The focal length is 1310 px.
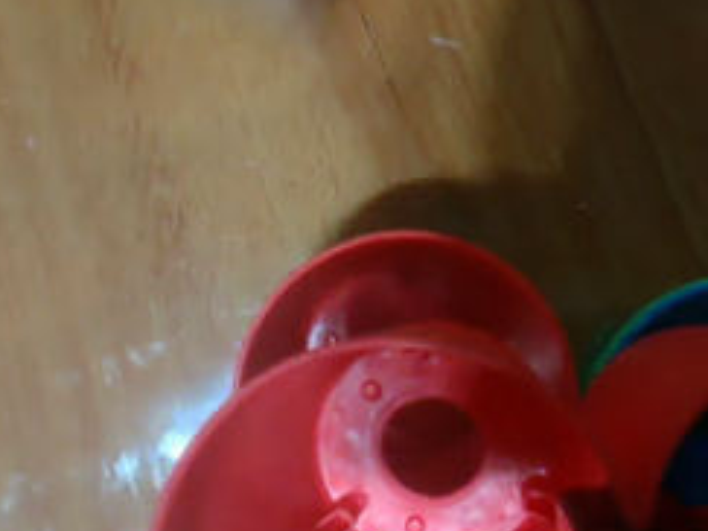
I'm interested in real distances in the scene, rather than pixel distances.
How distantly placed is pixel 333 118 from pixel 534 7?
0.226 ft

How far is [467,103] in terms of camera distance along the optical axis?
392 mm

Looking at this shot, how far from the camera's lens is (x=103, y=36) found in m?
0.393

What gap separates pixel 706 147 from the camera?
15.37 inches

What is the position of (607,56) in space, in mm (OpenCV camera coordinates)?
(76, -63, 391)

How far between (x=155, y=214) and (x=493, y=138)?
103 millimetres

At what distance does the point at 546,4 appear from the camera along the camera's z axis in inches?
15.39

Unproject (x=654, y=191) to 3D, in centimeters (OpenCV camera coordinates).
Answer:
(9.0, -2.2, 39.1)

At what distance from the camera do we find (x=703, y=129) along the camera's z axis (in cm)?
39.0

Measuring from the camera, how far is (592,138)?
391mm

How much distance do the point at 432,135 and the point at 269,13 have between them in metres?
0.061

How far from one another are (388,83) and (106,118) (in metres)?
0.085

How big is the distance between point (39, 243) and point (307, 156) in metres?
0.083

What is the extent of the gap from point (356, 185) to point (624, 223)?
8.1 cm

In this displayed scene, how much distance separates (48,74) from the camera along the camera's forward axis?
1.291ft

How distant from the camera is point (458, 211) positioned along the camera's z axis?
0.392m

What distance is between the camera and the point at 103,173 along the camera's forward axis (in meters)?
0.394

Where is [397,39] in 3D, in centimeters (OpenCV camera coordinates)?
(1.3, -6.8, 39.2)
